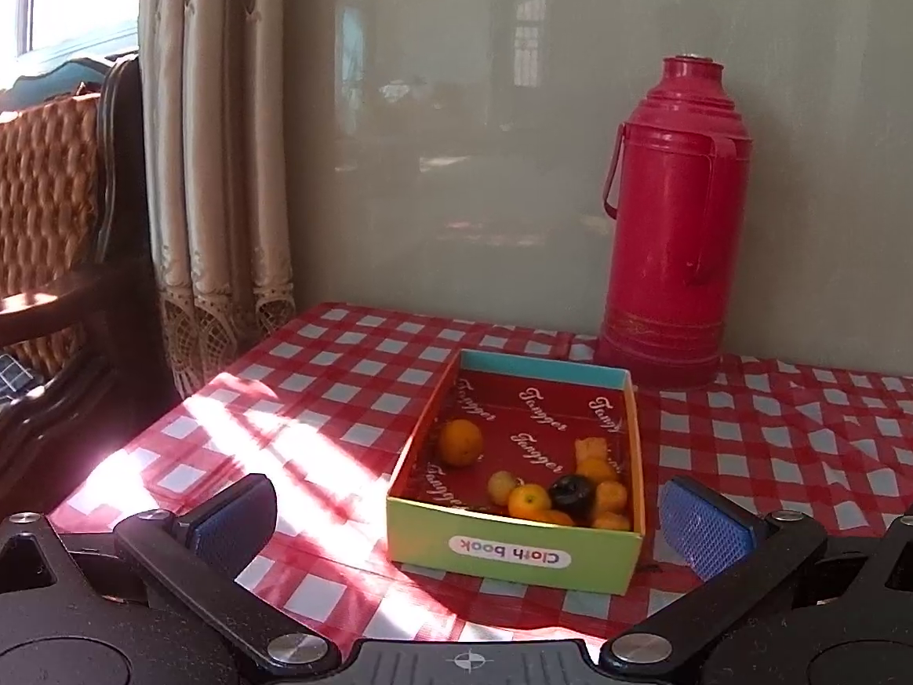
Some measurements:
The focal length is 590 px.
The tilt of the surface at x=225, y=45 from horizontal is 89 degrees.
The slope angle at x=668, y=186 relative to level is 87 degrees.
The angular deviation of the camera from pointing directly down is 66 degrees.
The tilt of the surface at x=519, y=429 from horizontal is 2 degrees.
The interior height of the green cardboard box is 0.05 metres.
